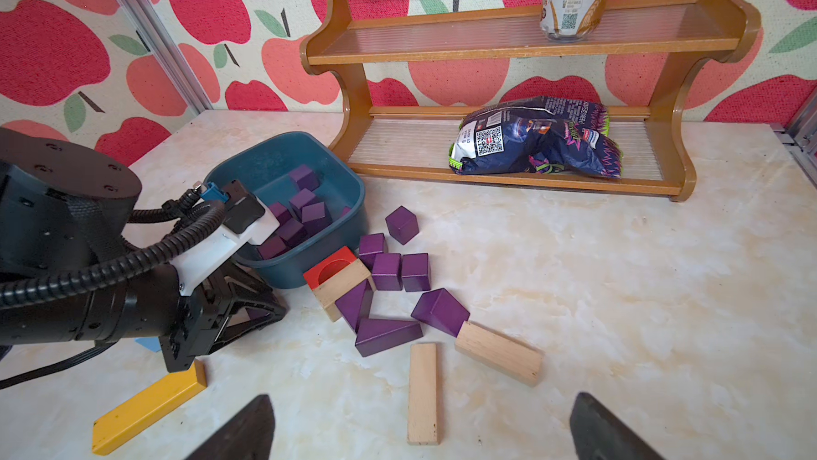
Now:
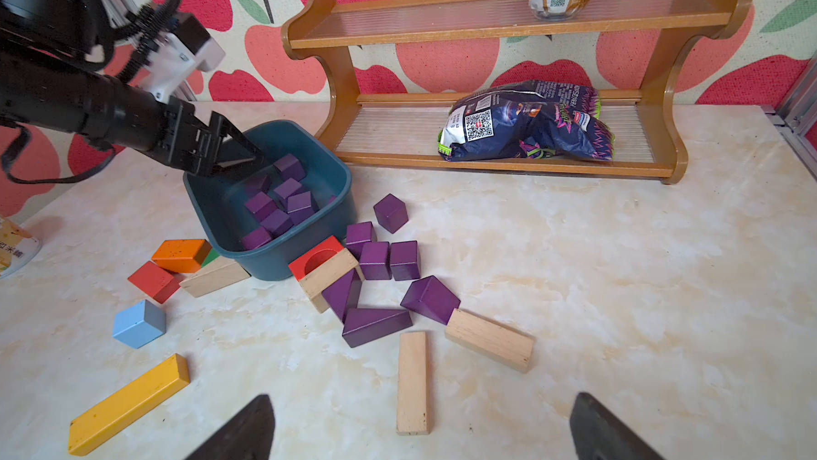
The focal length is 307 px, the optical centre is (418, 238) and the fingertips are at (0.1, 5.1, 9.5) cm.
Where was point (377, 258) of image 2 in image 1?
[389, 270]
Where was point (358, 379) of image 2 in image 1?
[370, 388]
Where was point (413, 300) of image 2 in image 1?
[423, 312]
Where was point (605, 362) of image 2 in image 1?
[612, 378]
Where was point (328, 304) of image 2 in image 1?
[341, 313]
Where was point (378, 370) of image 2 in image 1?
[389, 380]
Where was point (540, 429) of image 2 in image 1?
[548, 443]
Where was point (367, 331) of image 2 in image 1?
[379, 341]
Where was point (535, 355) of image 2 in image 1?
[544, 369]
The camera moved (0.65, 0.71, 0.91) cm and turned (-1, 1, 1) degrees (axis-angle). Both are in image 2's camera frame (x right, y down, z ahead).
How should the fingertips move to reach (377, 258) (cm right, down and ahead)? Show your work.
Same point in image 1: (389, 270)
Lens distortion: small
With the camera's turn undone = (389, 270) rotated by (1, -1, -1) degrees = (384, 265)
Parallax in x = 384 - 377 = 7 px, too small to triangulate
Depth ~ 32.5 cm
Right of the camera = (x - centre x) * depth / focal length = (377 - 418) * 32.5 / 307 = -4.3 cm
Down from the camera = (y - centre y) * depth / focal length = (258 - 238) * 32.5 / 307 = 2.1 cm
From the fingertips = (right, down, depth) - fingertips = (-4.3, 2.1, 32.5) - (0.1, 5.1, 9.5) = (-4.4, -3.0, 23.0) cm
Would the fingertips close on that exact spot? no
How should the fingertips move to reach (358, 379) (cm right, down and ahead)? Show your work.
Same point in image 1: (370, 388)
Lens distortion: small
With the camera's turn undone = (370, 388) rotated by (1, -1, -1) degrees = (367, 383)
Parallax in x = 367 - 358 = 9 px, too small to triangulate
Depth ~ 27.8 cm
Right of the camera ~ -5.5 cm
Down from the camera ~ 12.0 cm
From the fingertips = (right, down, depth) - fingertips = (-5.5, 12.0, 27.8) - (0.1, 5.1, 9.5) = (-5.6, 6.9, 18.3) cm
Would the fingertips close on that exact spot? no
